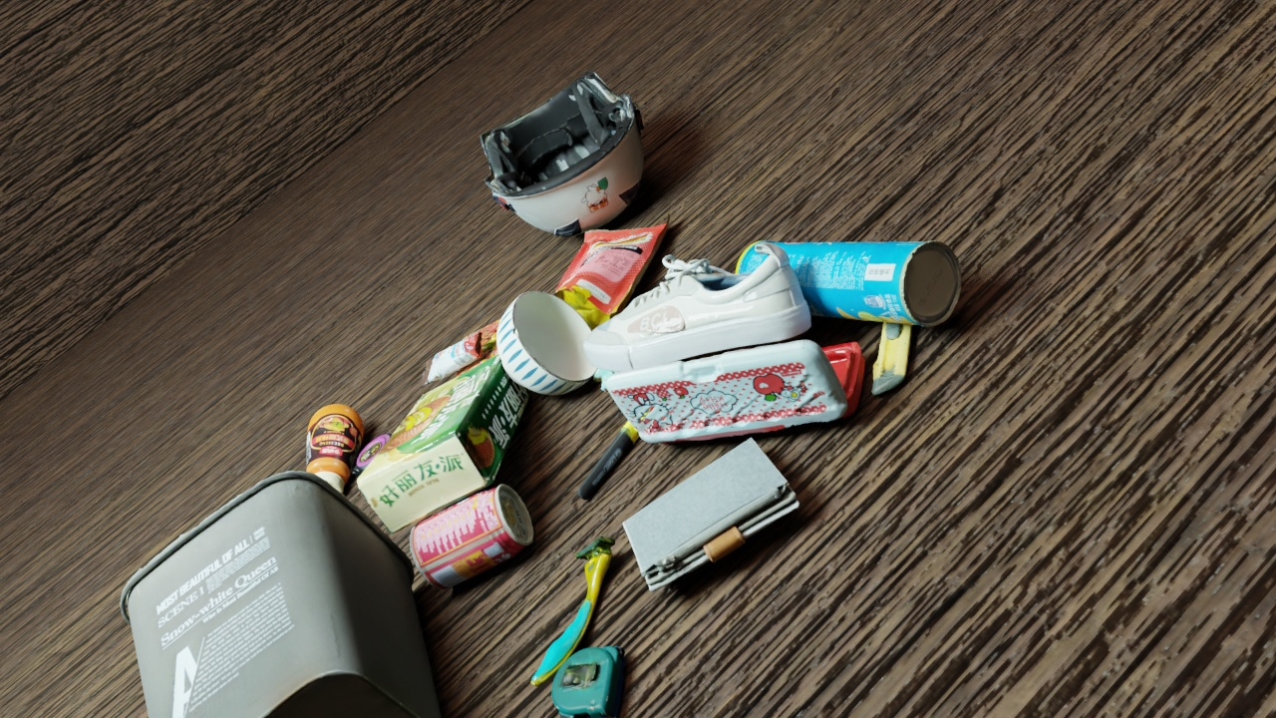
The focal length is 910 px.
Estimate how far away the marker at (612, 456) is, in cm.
85.7
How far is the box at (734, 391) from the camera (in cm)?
78.3
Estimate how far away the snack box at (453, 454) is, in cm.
92.7
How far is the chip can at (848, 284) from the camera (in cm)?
81.4
